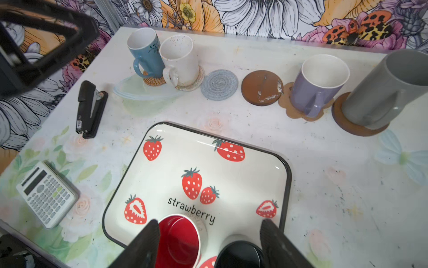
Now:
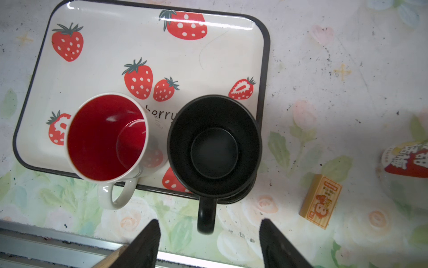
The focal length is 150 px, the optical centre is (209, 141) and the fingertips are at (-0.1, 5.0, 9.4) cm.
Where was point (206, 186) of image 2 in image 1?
out of view
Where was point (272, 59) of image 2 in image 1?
[293, 188]
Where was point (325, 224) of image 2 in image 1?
out of view
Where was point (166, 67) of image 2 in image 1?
[212, 178]
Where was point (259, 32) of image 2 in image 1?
[283, 167]
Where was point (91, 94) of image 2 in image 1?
[158, 187]
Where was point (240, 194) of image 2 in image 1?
out of view
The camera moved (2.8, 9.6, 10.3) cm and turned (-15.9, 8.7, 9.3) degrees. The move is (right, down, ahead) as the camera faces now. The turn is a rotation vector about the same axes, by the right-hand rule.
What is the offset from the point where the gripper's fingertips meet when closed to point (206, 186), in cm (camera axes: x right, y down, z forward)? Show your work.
Match in image 1: out of view, so can't triangulate
Estimated depth ≈ 17.6 cm
Right of the camera ≈ -0.4 cm
Down from the camera ≈ 4.9 cm
Offset = (right, down, depth) - fingertips = (-0.4, 4.9, 17.6) - (-0.1, 5.0, 9.4) = (-0.3, -0.1, 8.2) cm
Between the fingers? no
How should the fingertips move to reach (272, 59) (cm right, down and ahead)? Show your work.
Match in image 1: (293, 188)
Lens distortion: small, but non-square pixels can throw off triangulation
Estimated depth ≈ 24.0 cm
Right of the camera ≈ 10.1 cm
Down from the camera ≈ -12.3 cm
Offset = (right, down, depth) - fingertips = (10.1, -12.3, 24.0) - (-0.1, 5.0, 9.4) = (10.2, -17.3, 14.6) cm
Between the fingers? no
